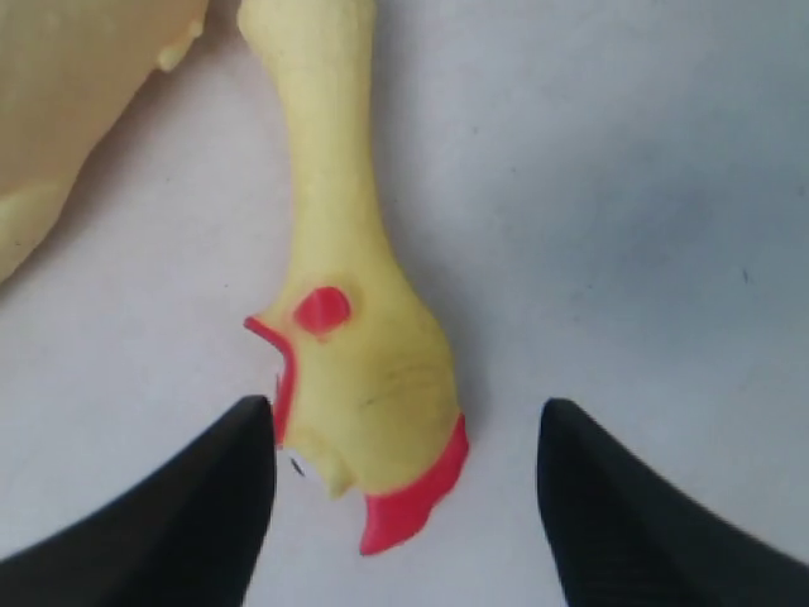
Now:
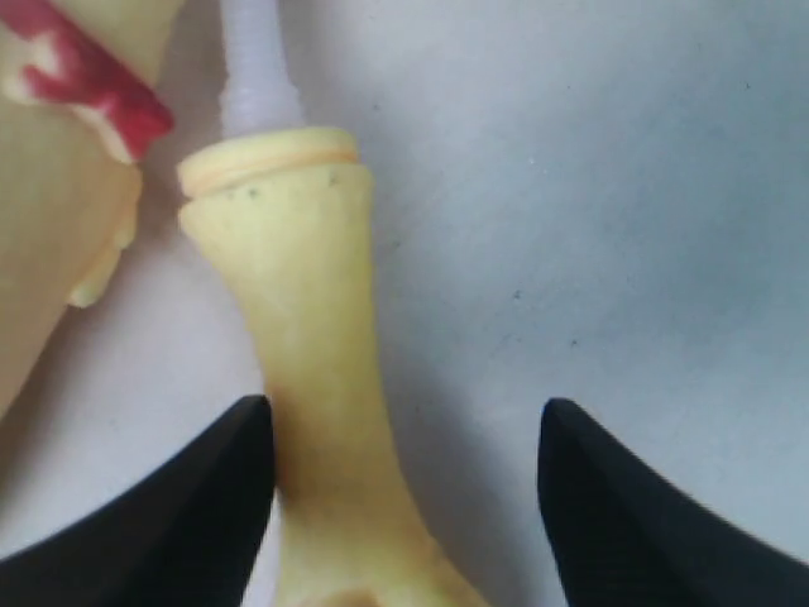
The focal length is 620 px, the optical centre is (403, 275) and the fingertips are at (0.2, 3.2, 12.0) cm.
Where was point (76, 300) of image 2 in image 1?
[162, 63]
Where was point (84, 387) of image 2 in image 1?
[147, 154]
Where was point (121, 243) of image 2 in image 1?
[195, 33]
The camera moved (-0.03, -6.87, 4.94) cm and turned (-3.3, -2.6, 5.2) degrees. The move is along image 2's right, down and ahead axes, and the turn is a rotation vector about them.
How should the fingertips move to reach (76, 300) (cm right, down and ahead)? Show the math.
Same point in image 1: (162, 63)
Lens distortion: small
With the camera's turn undone = (162, 63) rotated by (3.3, 2.6, -5.2) degrees = (170, 48)
Parallax in y = 48 − 300 = -252 px
Pixels from centre = 48 − 275 = -227 px
Depth = (focal length × move down − pixels from centre × move ahead) ÷ parallax = (620 × (-6.87) − (-227) × 4.94) ÷ (-252) = (-4259.4 − (-1121.38)) ÷ (-252) = -3138.02 ÷ (-252) = 12.5 cm
Right of the camera = (x − centre x) × depth ÷ focal length = (76 − 403) × 12.5 ÷ 620 = -6.6 cm
Down from the camera = (y − centre y) × depth ÷ focal length = (300 − 275) × 12.5 ÷ 620 = 0.5 cm
From the fingertips = (right, down, depth) − fingertips = (-6.6, 0.5, 12.5) − (0.2, 3.2, 12.0) = (-6.8, -2.7, 0.5) cm
Between the fingers? no
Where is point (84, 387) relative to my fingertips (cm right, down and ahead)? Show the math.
Same point in image 1: (147, 154)
Lens distortion: small
With the camera's turn undone = (147, 154) rotated by (3.3, 2.6, -5.2) degrees = (165, 141)
Parallax in y = 141 − 387 = -246 px
Pixels from centre = 141 − 275 = -134 px
Depth = (focal length × move down − pixels from centre × move ahead) ÷ parallax = (620 × (-6.87) − (-134) × 4.94) ÷ (-246) = (-4259.4 − (-661.96)) ÷ (-246) = -3597.44 ÷ (-246) = 14.6 cm
Right of the camera = (x − centre x) × depth ÷ focal length = (84 − 403) × 14.6 ÷ 620 = -7.5 cm
Down from the camera = (y − centre y) × depth ÷ focal length = (387 − 275) × 14.6 ÷ 620 = 2.6 cm
From the fingertips = (right, down, depth) − fingertips = (-7.5, 2.6, 14.6) − (0.2, 3.2, 12.0) = (-7.7, -0.6, 2.6) cm
Between the fingers? no
